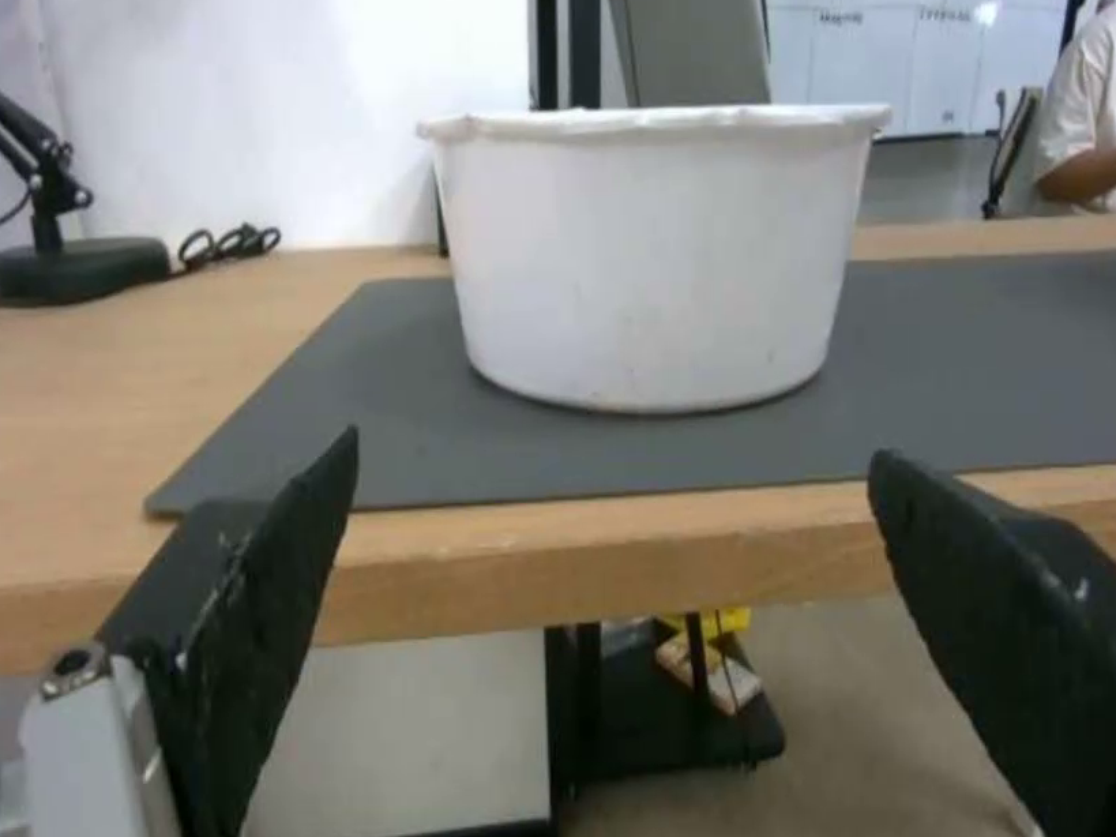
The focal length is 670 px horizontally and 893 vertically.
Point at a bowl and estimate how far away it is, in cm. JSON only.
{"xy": [656, 251], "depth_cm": 26.4}
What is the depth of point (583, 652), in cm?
125.6
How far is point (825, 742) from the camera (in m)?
1.344
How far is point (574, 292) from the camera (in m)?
0.273
